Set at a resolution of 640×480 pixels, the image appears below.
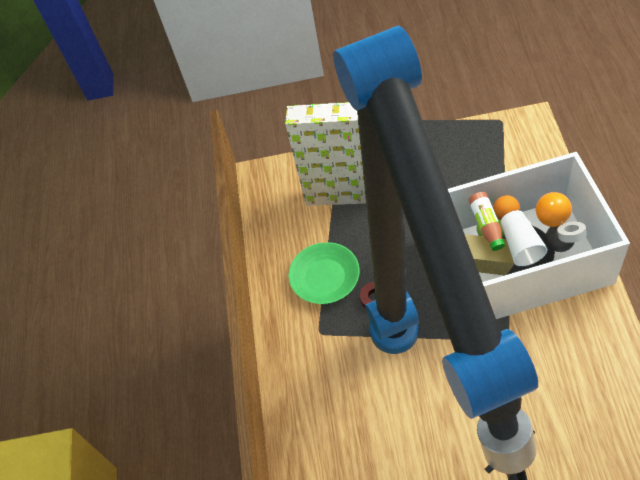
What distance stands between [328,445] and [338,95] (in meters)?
2.038

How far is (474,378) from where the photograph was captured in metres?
0.968

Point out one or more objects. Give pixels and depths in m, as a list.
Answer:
- bottle (487, 220): 1.761 m

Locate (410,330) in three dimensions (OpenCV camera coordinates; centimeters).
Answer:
(20.0, 20.0, 177.8)

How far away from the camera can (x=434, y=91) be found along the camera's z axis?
338.2cm

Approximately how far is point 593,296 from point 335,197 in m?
0.653

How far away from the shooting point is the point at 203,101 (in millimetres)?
3528

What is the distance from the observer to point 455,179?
6.659 feet

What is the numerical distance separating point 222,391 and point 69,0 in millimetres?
1684

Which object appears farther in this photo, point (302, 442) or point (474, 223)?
point (474, 223)

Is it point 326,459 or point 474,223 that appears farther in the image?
point 474,223

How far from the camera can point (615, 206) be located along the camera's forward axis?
295.7cm

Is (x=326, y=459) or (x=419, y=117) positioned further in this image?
(x=326, y=459)

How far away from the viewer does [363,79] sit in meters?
1.015

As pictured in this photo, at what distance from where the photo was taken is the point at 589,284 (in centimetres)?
178.2

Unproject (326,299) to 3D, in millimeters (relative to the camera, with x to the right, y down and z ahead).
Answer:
(15, 138, 1871)

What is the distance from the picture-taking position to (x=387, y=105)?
40.15 inches

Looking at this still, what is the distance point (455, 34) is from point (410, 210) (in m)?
2.721
